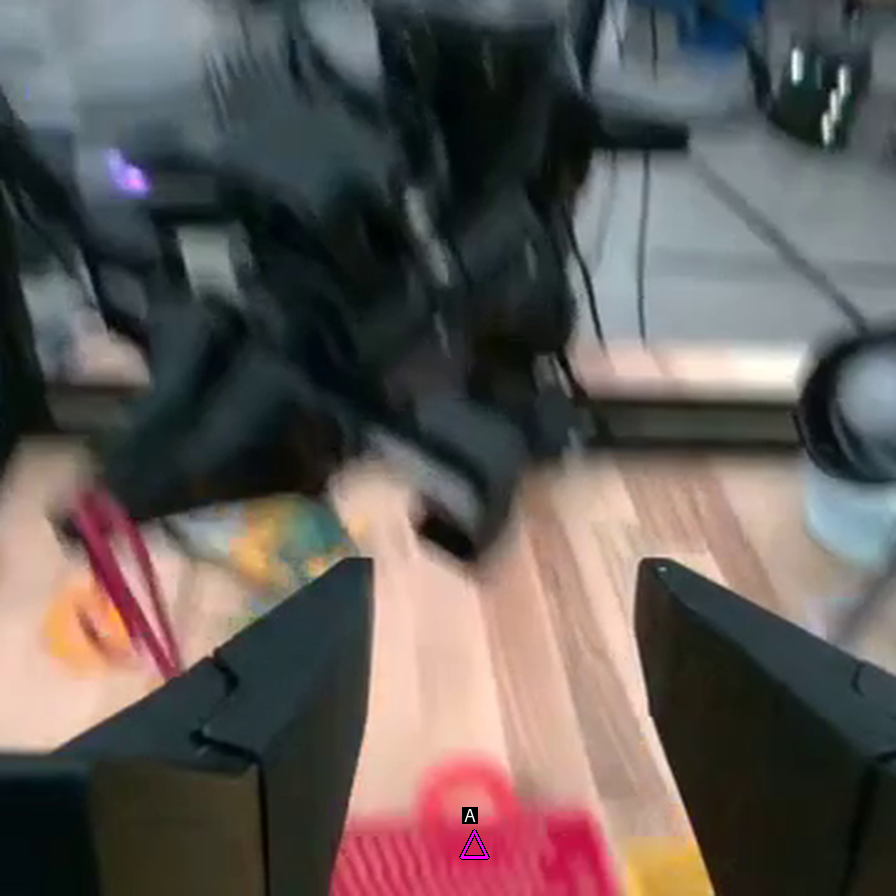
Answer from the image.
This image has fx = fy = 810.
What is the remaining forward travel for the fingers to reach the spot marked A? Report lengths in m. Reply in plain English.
Looking down the gripper's axis, the fingertips are behind the spot marked A by 0.175m.
